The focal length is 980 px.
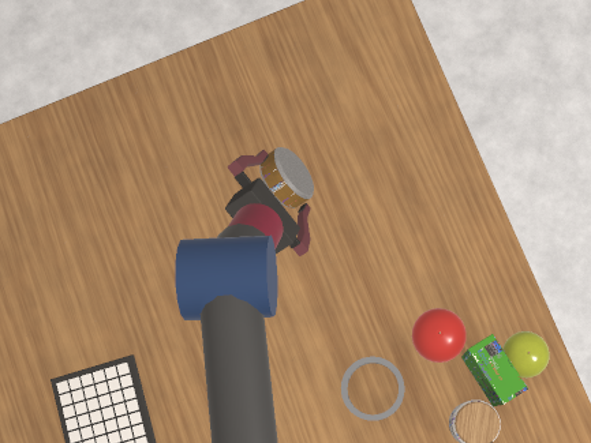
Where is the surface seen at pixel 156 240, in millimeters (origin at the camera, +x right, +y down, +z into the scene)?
(-215, 30, 1520)

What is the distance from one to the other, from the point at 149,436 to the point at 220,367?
44.8 cm

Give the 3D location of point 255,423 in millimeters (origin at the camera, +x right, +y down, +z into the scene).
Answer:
(-42, 214, 1029)

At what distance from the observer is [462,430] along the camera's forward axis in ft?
4.168

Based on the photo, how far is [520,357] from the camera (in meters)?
1.363

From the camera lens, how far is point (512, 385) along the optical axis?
126.0 cm

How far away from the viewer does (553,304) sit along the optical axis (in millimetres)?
2149

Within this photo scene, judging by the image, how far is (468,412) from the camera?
1.274 metres

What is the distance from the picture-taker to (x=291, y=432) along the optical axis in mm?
1437

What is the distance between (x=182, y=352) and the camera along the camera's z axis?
1.480 m

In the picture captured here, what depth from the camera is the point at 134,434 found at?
4.743 ft

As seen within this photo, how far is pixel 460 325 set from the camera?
54.53 inches

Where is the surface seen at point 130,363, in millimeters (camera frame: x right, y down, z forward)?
(-248, 213, 1471)
